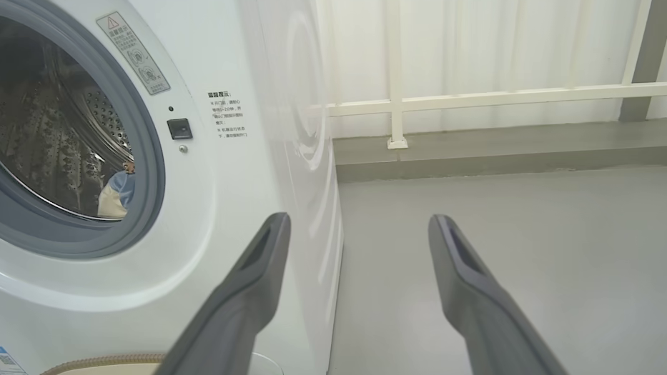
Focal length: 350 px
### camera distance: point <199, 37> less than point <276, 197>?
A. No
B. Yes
B.

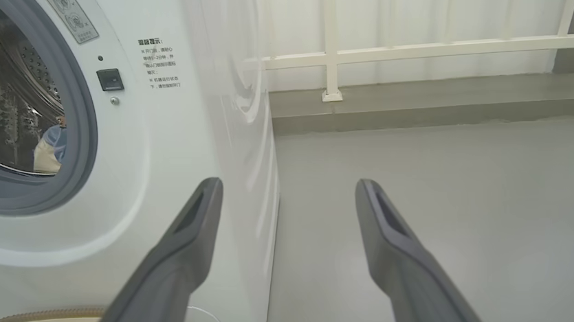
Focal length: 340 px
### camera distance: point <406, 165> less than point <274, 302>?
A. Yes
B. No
B.

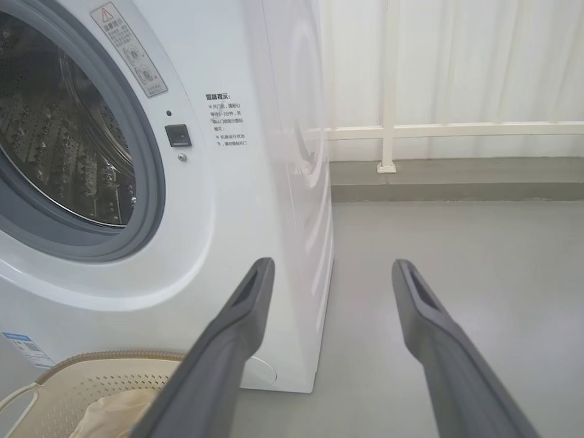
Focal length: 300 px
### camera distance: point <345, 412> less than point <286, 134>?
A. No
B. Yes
A.

